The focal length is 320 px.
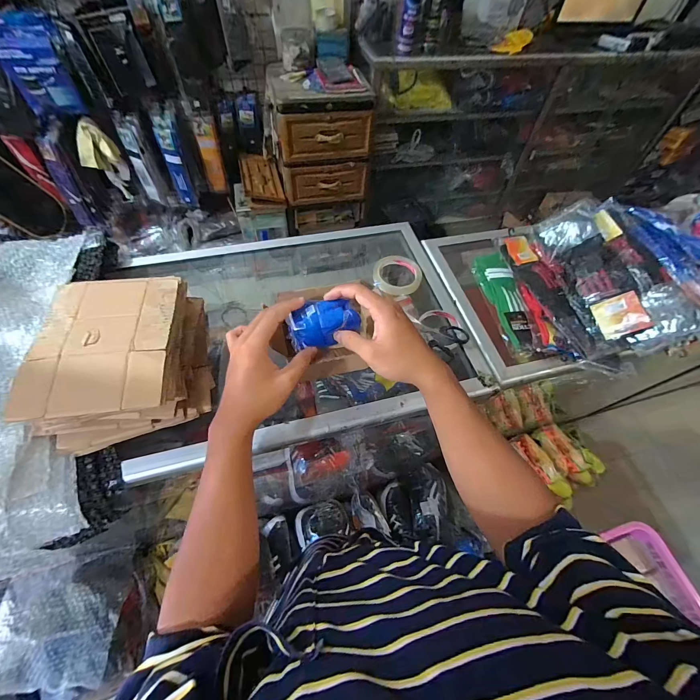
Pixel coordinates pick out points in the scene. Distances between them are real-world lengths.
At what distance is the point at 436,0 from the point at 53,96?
1551mm

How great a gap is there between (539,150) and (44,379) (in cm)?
244.6

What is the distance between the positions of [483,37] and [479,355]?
1.885 meters

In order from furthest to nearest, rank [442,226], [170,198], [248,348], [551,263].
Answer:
[442,226] > [170,198] > [551,263] > [248,348]

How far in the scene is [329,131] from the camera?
4.447 ft

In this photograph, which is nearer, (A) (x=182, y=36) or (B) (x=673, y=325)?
(B) (x=673, y=325)

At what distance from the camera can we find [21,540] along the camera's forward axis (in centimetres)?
38.6

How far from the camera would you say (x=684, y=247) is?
1.786ft

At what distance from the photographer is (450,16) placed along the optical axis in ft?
4.486

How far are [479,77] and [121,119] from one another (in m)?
1.646

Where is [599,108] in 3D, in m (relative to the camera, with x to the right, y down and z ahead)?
(1.377, -1.330, 1.765)

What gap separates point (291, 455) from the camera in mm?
1196

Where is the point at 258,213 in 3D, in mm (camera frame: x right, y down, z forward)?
(-470, -703, 1645)

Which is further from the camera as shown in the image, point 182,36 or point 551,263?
point 182,36

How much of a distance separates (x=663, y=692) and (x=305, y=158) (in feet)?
5.475

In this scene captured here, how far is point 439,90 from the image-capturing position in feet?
5.077

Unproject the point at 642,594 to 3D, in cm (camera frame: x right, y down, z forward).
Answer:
(24.9, 20.8, 27.3)

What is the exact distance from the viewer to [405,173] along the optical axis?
5.898 ft

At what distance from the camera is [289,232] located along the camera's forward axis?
1761 millimetres

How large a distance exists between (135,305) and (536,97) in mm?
2143

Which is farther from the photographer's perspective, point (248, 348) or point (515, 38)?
point (515, 38)

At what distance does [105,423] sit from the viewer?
42.2 cm

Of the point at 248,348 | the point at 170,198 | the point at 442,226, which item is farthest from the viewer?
the point at 442,226
